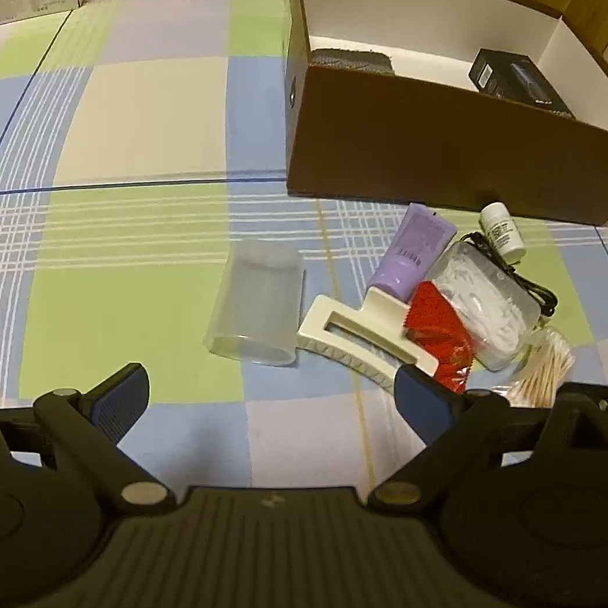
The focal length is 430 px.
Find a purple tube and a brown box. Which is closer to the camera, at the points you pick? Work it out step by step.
Purple tube: at (421, 238), depth ≈ 30.5 cm
Brown box: at (414, 132), depth ≈ 27.3 cm
Comparison: 27.3 < 30.5
Answer: brown box
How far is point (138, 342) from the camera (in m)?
0.265
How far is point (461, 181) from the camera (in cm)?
31.3
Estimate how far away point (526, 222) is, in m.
0.347
